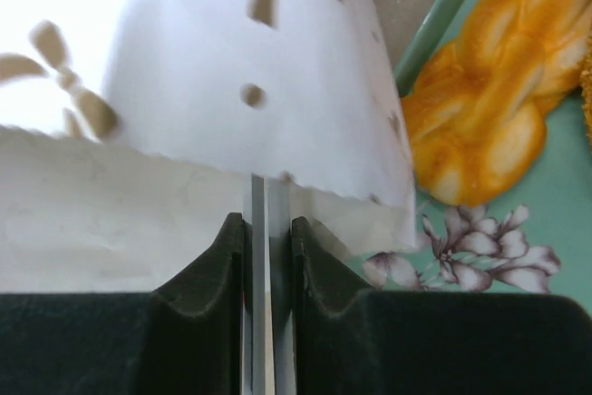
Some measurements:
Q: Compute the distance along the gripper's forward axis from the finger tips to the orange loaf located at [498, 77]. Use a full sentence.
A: Moving straight along its axis, the tool tip reaches the level of the orange loaf located at [498, 77] after 2.6 in.
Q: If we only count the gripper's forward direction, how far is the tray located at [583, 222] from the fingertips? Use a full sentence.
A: The tray lies ahead of the gripper tips, along the gripper axis, by 0.9 in.
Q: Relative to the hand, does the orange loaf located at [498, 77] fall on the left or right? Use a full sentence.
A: Relative to the end effector, the orange loaf located at [498, 77] falls on the right.
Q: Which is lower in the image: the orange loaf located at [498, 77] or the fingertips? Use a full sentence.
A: The fingertips are lower in the image.
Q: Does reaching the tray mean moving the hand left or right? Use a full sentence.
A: Horizontally, the tray is offset from the gripper to the right.
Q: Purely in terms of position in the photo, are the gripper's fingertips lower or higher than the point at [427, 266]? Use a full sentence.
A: In the photo, the gripper's fingertips appear higher than the point at [427, 266].
